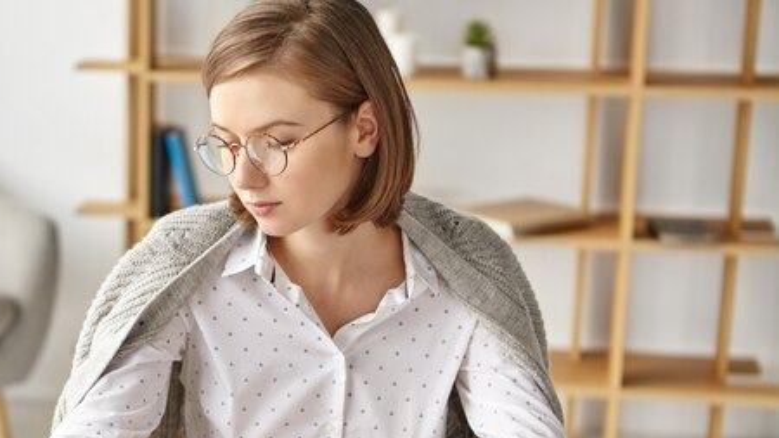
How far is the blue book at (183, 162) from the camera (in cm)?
375.8
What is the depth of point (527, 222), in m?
3.66
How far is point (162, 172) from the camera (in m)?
3.79
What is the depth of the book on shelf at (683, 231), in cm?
361.5
